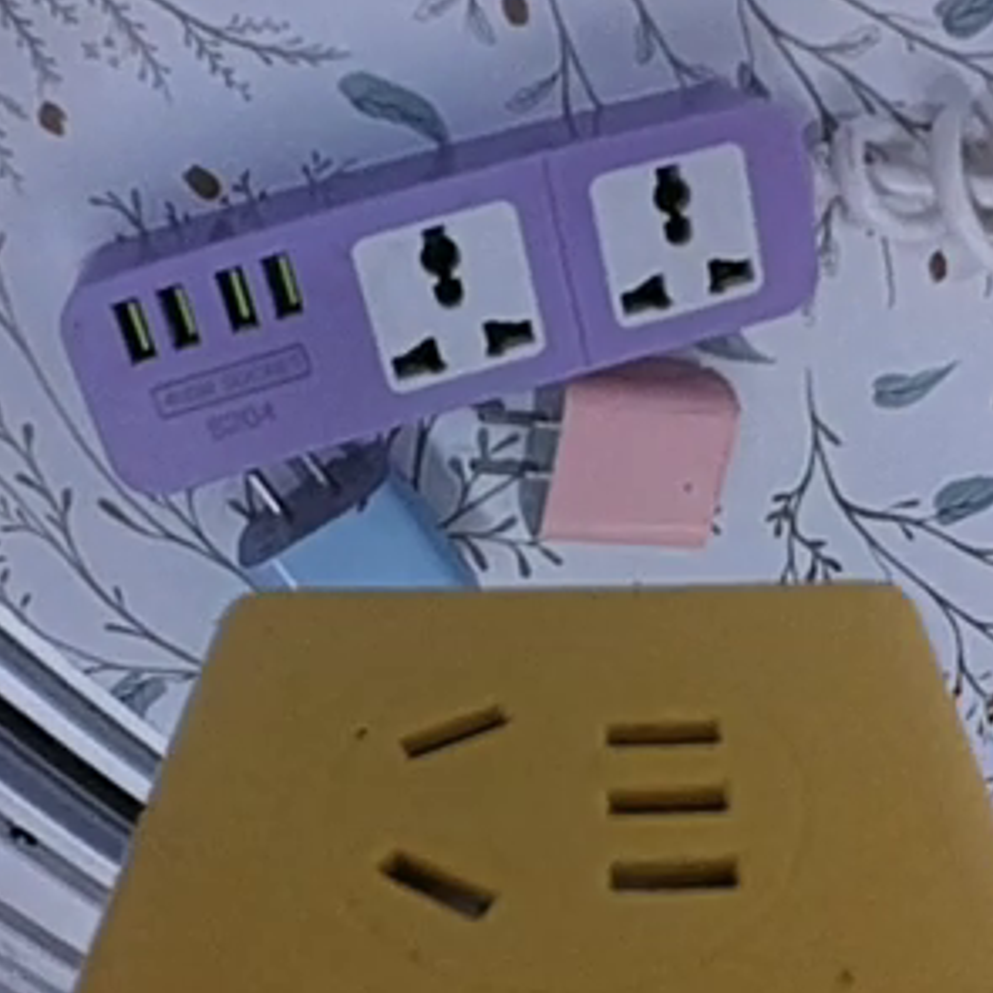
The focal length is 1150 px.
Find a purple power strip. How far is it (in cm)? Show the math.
Location: (536, 254)
Endpoints: (80, 383), (809, 176)
Span in pixels = √((809 − 80)² + (383 − 176)²) = 758 px
Actual span ≈ 15.8 cm
Distance = focal length × actual span ÷ span in pixels = 1150 × 15.8 ÷ 758 = 24.0 cm
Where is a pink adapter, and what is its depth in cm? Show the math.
Location: (634, 452)
Endpoints: (610, 371), (610, 543)
Span in pixels = 543 − 371 = 172 px
Actual span ≈ 4.1 cm
Distance = focal length × actual span ÷ span in pixels = 1150 × 4.1 ÷ 172 = 27.4 cm
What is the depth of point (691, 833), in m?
0.07
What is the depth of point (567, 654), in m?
0.08
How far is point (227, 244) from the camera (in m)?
0.22
